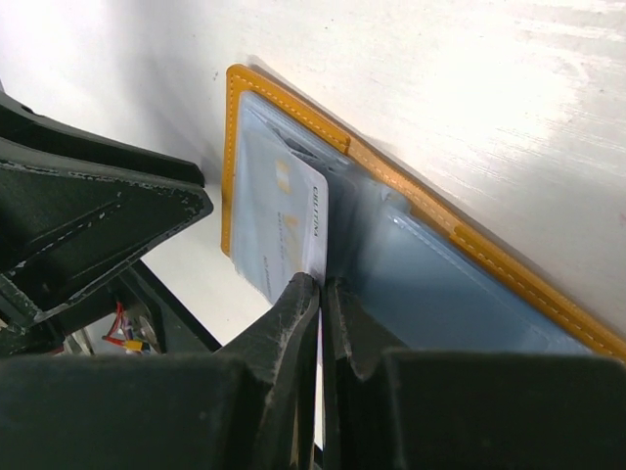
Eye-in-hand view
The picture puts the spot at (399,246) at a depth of 5.0 inches.
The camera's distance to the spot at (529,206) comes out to 4.0 inches.
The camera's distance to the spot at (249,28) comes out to 5.9 inches.
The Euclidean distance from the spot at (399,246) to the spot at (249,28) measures 3.7 inches.
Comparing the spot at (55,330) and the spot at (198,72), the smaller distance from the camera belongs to the spot at (198,72).
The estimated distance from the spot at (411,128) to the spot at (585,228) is 2.0 inches.
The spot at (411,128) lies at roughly 4.6 inches from the camera.
